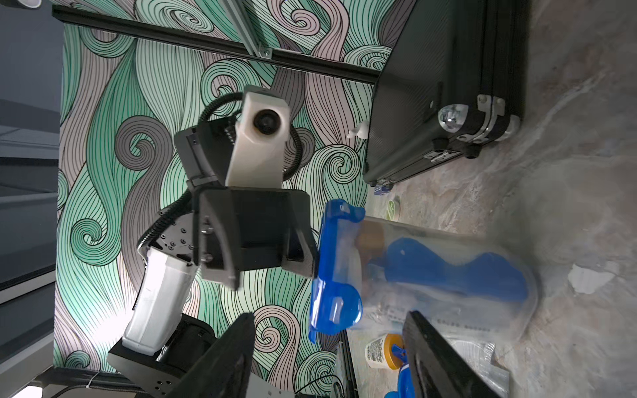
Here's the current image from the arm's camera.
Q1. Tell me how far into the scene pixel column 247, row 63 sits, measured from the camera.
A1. From where the picture was taken, pixel column 247, row 63 is about 66.5 cm away.

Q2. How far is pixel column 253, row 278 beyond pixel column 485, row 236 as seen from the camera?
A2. Relative to pixel column 485, row 236, pixel column 253, row 278 is further back by 53.4 cm.

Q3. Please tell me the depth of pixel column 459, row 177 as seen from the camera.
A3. From the lens, pixel column 459, row 177 is about 25.4 cm away.

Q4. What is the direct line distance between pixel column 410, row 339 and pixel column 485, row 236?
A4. The Euclidean distance from pixel column 410, row 339 to pixel column 485, row 236 measures 16.4 cm.

